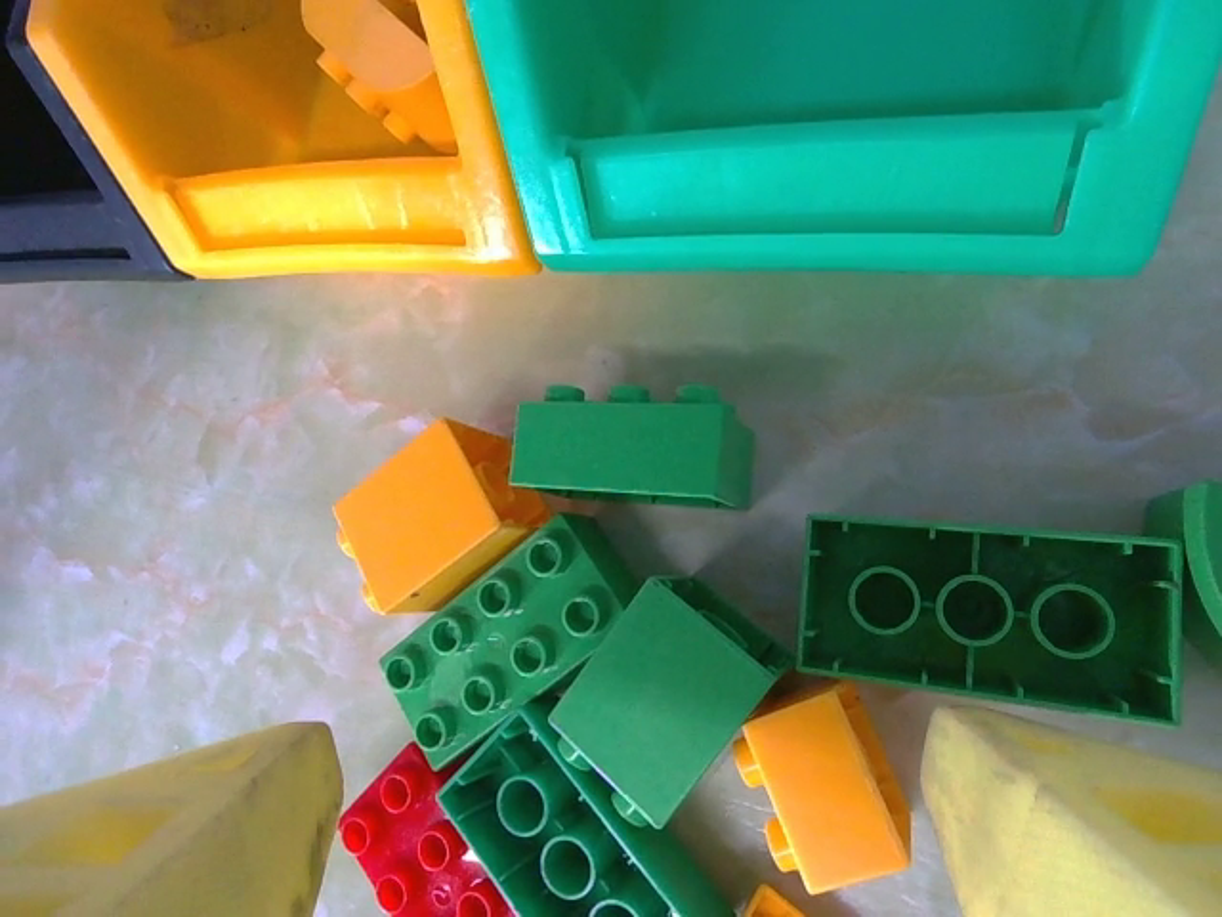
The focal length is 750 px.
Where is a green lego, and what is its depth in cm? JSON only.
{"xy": [527, 621], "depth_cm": 17.4}
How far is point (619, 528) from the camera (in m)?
0.189
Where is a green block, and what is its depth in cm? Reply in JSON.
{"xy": [1051, 619], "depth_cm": 13.7}
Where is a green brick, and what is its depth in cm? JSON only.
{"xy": [537, 816], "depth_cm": 16.6}
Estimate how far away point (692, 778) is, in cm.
14.3
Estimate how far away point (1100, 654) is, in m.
0.133
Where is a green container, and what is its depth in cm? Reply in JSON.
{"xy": [684, 134], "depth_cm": 14.7}
